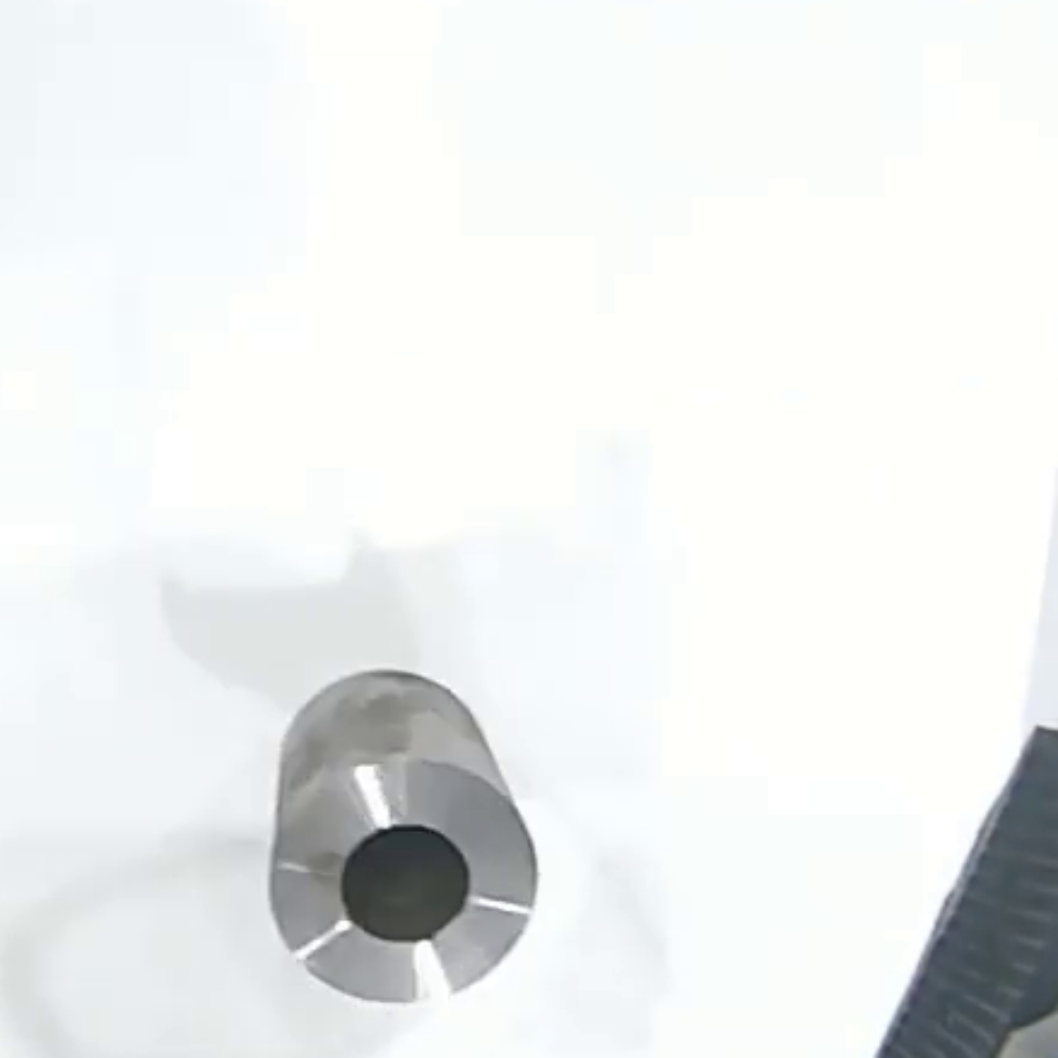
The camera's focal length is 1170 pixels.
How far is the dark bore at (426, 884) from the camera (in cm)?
15.5
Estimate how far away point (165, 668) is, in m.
0.198
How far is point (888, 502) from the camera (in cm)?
20.1
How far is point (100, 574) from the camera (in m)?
0.192
